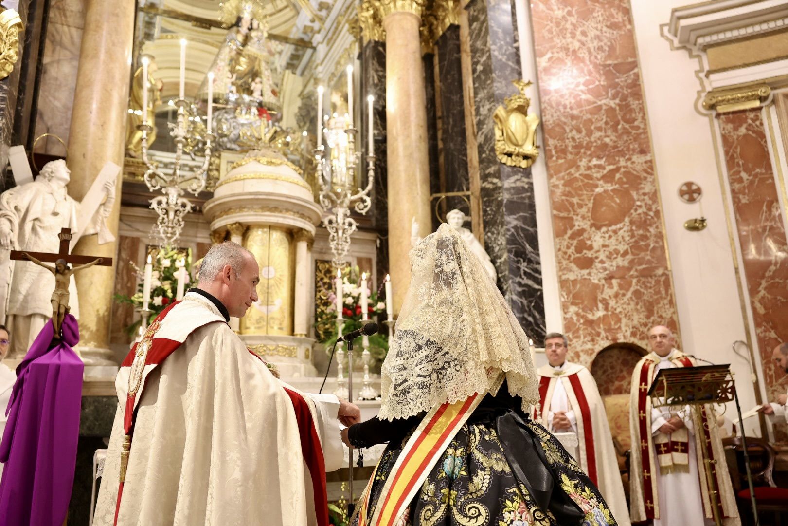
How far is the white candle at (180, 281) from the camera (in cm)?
537.5
